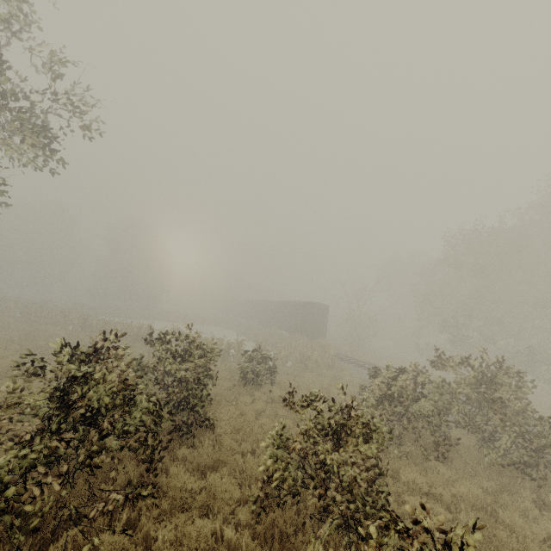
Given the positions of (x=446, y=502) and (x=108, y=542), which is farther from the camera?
(x=446, y=502)

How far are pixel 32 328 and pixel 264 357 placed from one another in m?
18.5

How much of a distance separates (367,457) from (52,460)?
494 centimetres

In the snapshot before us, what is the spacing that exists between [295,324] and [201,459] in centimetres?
2518

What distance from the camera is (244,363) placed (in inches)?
498

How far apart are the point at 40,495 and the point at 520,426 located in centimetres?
1103

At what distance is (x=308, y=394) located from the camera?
6137mm

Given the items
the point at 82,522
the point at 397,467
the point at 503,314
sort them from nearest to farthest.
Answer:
the point at 82,522, the point at 397,467, the point at 503,314

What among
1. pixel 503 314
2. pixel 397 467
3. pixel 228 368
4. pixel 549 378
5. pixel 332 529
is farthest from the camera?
pixel 503 314

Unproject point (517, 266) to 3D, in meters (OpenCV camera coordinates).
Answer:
(18.49, -0.69, 21.02)

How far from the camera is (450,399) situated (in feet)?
28.8

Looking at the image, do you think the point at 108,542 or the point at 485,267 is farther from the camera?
the point at 485,267

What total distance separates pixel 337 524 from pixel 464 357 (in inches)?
284

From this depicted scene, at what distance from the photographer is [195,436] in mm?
7691

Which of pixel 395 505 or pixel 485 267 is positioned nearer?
pixel 395 505

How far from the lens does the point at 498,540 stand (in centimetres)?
495

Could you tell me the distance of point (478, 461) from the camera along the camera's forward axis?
8484 millimetres
